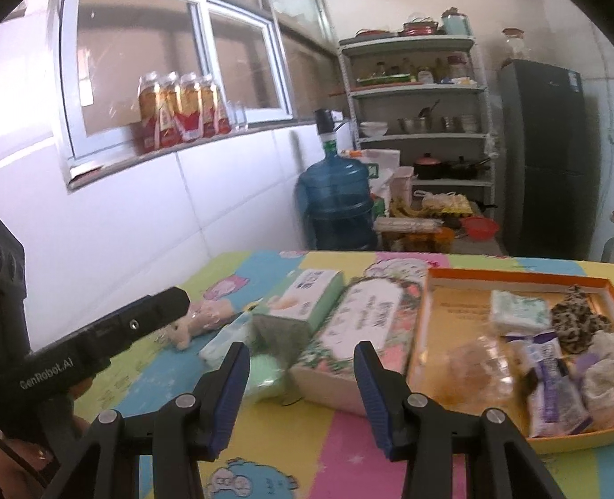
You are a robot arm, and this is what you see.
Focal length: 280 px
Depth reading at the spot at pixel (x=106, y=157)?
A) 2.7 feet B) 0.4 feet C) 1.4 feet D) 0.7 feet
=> C
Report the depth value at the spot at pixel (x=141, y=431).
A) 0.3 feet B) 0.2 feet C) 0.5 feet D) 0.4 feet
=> B
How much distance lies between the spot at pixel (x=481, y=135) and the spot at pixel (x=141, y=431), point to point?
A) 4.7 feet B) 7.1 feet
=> B
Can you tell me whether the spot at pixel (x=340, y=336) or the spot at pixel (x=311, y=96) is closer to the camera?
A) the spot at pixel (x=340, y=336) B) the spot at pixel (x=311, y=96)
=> A
